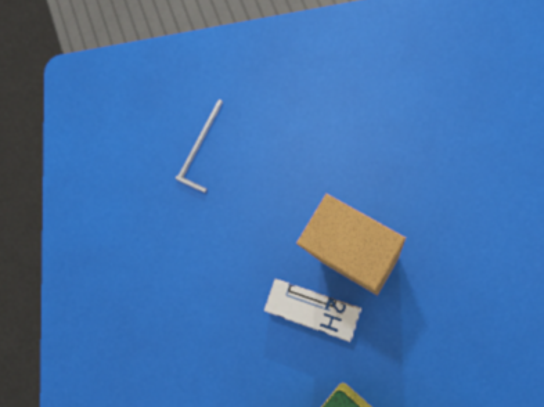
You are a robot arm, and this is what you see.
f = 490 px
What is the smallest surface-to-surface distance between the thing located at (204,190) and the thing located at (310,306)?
8.0 centimeters

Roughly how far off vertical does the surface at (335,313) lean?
90°

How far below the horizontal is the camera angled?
73°

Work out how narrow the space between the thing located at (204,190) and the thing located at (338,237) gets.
9.4 centimeters

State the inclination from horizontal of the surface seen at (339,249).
0°

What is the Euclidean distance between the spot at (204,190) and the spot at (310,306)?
11.1 centimeters

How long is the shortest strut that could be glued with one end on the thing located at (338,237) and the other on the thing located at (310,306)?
1.2 centimeters

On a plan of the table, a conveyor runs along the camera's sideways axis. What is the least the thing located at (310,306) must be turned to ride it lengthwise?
20°

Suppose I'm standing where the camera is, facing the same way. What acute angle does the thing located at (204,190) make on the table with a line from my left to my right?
63°

